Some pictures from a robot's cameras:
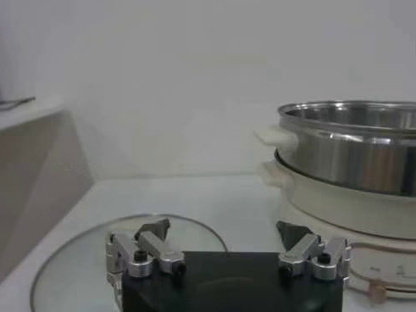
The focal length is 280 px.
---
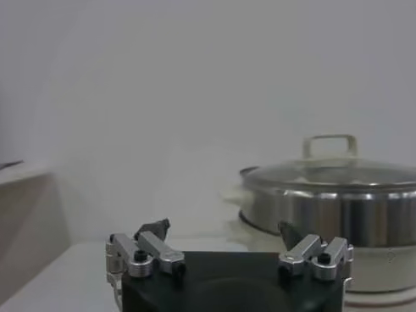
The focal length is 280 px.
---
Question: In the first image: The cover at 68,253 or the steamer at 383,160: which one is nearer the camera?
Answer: the steamer

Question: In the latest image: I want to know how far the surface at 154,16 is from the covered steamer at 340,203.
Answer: about 67.2 cm

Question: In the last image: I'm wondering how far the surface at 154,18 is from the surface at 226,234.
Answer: about 61.2 cm

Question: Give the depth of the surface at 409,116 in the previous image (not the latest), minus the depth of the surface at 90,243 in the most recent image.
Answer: -22.0 cm

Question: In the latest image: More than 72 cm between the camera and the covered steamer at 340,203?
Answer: no

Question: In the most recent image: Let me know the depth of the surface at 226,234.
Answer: about 75.6 cm

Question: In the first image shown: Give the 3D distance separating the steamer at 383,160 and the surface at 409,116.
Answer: about 26.6 cm

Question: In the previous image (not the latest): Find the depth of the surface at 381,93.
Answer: about 69.3 cm

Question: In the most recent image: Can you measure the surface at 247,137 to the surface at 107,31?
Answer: about 47.3 cm

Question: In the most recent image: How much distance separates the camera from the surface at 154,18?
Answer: about 74.9 cm

